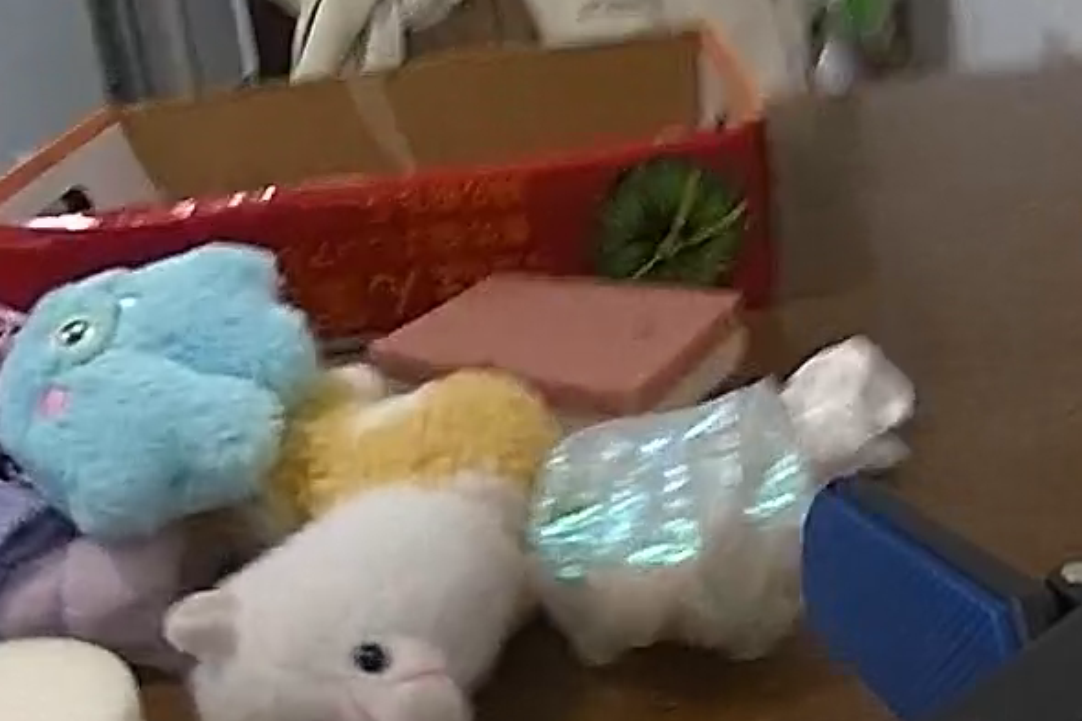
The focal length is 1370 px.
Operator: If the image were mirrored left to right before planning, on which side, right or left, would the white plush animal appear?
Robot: right
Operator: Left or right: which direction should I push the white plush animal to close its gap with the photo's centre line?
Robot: right
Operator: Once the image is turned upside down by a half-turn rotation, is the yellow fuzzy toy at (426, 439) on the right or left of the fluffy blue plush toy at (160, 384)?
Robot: left
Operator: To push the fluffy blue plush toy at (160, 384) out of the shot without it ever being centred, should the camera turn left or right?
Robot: right
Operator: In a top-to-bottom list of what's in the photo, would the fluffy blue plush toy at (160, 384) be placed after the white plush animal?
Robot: no
